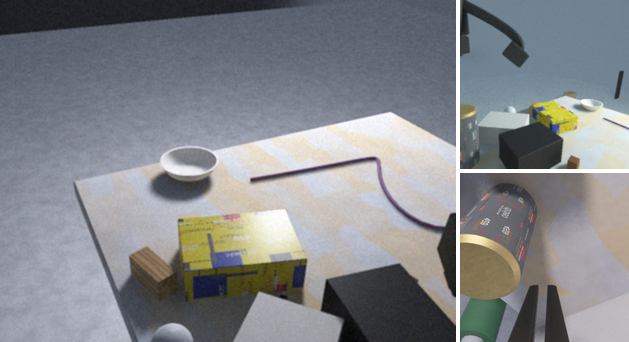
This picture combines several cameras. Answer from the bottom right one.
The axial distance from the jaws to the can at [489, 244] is 2 cm.
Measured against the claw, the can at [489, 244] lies left.
